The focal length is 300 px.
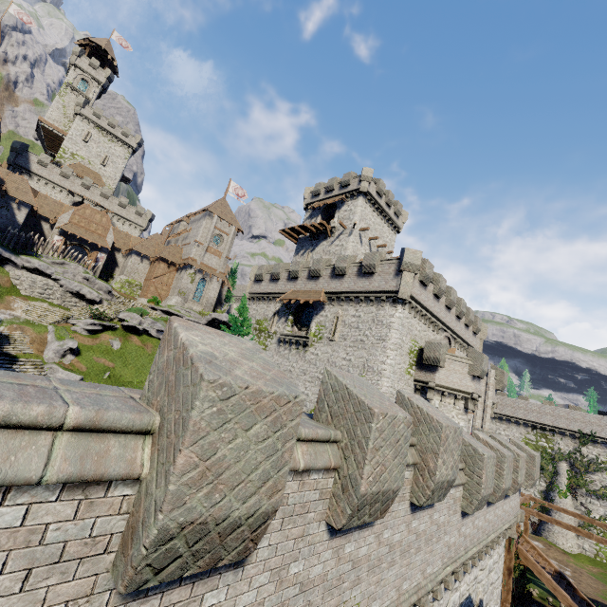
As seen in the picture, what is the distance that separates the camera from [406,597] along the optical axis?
6480 millimetres

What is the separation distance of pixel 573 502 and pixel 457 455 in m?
47.4

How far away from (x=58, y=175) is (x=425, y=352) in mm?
61736

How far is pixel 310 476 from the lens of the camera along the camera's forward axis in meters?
4.37

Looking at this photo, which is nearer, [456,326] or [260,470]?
[260,470]

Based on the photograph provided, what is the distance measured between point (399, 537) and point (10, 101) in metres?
122

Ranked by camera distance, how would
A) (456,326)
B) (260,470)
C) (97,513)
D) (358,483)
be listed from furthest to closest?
1. (456,326)
2. (358,483)
3. (260,470)
4. (97,513)

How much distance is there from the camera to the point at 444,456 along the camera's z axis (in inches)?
262

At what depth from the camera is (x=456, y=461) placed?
7.23 meters

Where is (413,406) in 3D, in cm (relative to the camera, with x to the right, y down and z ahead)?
(263, 245, 723)

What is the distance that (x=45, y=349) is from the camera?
24828 millimetres

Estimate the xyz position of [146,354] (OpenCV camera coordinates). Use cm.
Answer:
(-1646, 532, 3183)

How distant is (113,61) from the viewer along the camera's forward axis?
6244 centimetres

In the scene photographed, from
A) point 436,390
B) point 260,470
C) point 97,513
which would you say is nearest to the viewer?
point 97,513

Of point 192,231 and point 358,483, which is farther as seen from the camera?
point 192,231

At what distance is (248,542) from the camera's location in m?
3.17

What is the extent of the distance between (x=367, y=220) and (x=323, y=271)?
45.0 feet

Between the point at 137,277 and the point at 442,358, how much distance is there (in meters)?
42.7

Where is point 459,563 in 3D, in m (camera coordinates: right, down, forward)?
(4.83, 8.06, 9.40)

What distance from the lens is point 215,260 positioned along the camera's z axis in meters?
48.0

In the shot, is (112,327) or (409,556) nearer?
(409,556)

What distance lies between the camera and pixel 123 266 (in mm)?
45844

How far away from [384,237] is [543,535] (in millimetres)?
42324
